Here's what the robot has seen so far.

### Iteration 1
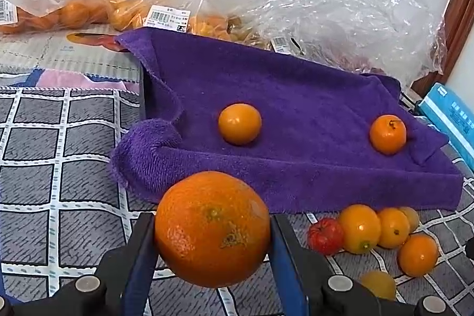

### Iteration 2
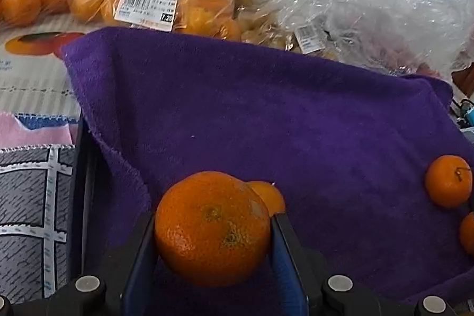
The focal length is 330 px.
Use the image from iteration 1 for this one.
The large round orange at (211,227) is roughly 1.5 inches across.
